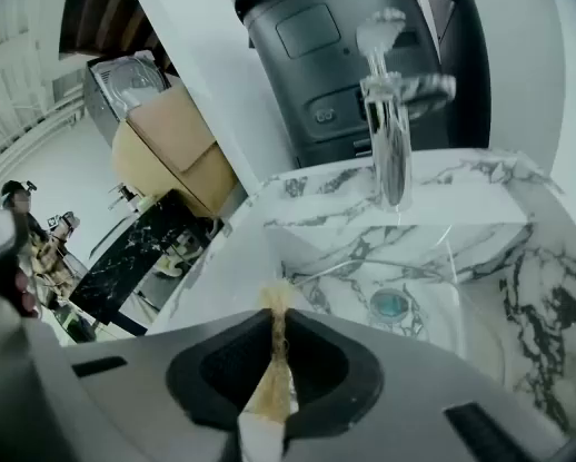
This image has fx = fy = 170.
How far is the faucet from me, looking through this camera?
13.9 cm

Next: point column 156, row 118 or point column 245, row 146, which is closer to the camera?
point column 156, row 118

